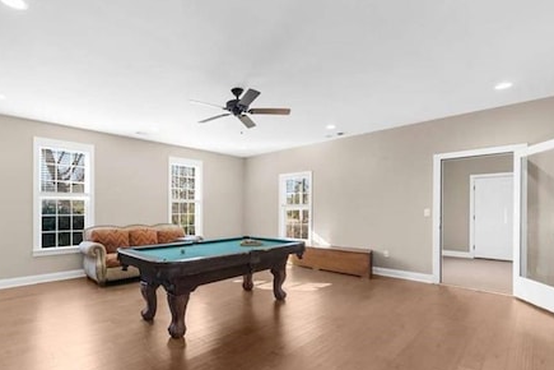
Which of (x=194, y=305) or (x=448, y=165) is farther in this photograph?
(x=448, y=165)

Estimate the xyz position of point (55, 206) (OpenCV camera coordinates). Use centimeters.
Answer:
(-376, 36, 467)

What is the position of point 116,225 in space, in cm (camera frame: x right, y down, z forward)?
(-306, 77, 536)

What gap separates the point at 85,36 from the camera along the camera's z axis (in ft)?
7.98

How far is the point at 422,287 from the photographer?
4.77 m

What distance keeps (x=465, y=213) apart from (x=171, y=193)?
23.1 ft

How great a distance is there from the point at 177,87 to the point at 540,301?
491cm

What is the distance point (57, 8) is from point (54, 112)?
8.95ft

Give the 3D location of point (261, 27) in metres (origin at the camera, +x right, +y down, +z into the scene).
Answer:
(-0.15, -1.20, 2.48)

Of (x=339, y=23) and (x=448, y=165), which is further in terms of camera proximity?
(x=448, y=165)

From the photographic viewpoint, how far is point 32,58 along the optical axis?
2.69m

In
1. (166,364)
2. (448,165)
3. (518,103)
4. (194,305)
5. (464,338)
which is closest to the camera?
(166,364)

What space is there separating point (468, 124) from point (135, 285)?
18.4ft

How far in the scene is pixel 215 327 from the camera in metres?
2.92

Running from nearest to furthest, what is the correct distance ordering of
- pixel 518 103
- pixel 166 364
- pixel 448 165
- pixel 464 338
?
pixel 166 364
pixel 464 338
pixel 518 103
pixel 448 165

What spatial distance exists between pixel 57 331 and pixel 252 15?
10.8ft

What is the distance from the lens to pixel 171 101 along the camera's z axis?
392cm

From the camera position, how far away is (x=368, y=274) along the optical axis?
529 centimetres

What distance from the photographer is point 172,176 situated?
6483 mm

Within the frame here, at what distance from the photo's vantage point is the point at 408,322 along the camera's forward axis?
3.30 m

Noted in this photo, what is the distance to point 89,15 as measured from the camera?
7.17ft

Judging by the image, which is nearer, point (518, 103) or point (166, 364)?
point (166, 364)

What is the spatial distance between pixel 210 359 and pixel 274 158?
558 centimetres
